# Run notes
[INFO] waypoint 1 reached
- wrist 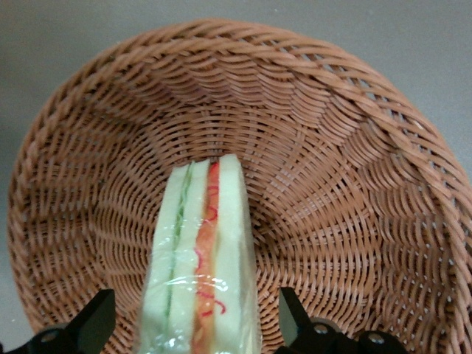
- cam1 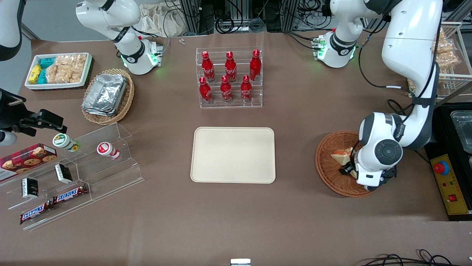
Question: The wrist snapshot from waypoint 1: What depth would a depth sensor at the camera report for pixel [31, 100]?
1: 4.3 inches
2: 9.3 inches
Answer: 2

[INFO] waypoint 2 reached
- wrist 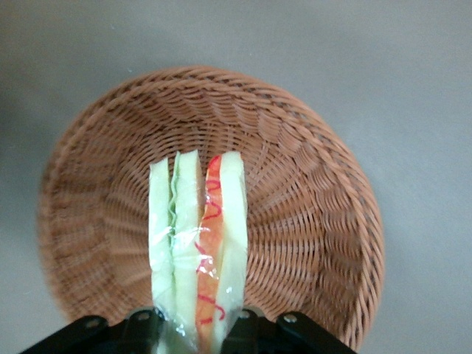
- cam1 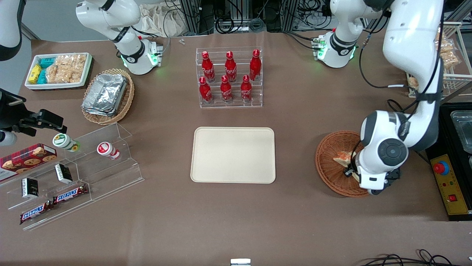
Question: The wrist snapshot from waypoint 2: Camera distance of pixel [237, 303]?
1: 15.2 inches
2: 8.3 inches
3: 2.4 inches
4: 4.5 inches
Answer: 4

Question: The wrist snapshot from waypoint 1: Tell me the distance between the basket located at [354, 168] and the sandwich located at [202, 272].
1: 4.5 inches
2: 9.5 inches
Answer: 1

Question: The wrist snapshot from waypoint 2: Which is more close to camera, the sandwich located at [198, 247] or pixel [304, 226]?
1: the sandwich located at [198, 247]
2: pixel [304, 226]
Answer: 1

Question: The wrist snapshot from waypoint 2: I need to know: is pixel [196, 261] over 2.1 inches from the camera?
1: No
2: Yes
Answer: 2

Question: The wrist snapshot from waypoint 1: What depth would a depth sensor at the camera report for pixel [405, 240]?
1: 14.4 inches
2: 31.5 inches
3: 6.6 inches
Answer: 3

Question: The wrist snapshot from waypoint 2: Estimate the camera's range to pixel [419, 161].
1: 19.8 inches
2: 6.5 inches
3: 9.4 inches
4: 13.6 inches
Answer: 3

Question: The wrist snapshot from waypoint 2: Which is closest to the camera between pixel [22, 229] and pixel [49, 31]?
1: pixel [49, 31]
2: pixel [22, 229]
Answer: 1

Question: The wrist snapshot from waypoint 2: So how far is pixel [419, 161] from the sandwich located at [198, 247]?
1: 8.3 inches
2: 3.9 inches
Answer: 1

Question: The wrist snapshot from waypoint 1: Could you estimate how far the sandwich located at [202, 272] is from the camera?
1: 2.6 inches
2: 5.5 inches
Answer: 2

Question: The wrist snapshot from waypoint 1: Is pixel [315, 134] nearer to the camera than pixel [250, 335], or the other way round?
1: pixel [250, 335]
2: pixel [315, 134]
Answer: 1

